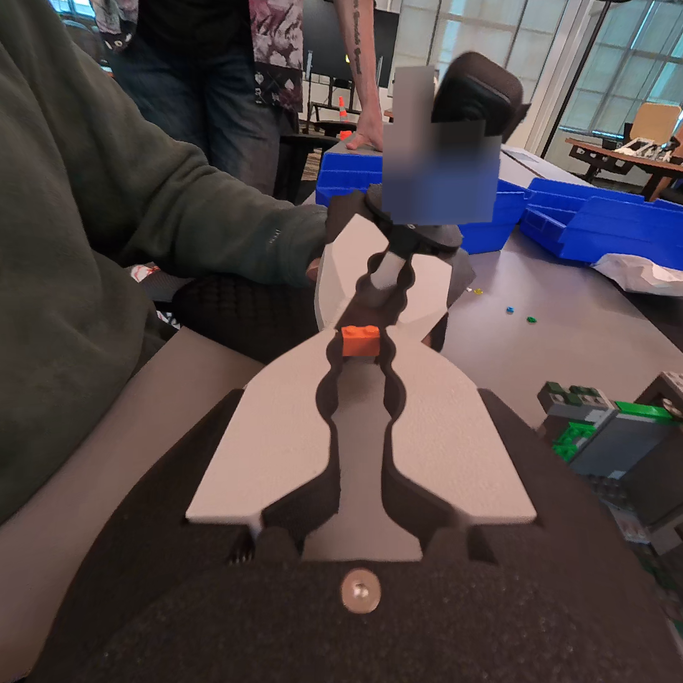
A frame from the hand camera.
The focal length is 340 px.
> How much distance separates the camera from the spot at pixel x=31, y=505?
18.4 cm.
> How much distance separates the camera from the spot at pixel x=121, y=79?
82.0 cm.
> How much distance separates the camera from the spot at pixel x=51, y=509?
18.3 cm.
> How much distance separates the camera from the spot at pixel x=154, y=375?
26.8 cm.
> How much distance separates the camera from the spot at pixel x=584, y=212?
52.0 cm.
